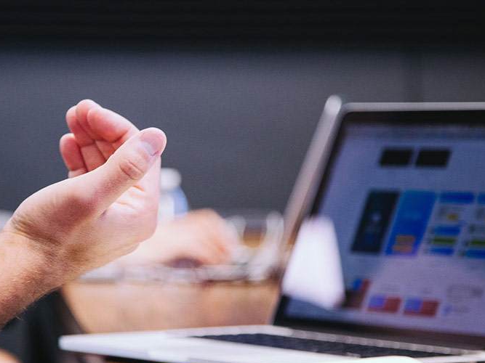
Q1. I'd like the distance from the camera to the plastic water bottle located at x=171, y=196.
A1. 1.768 m

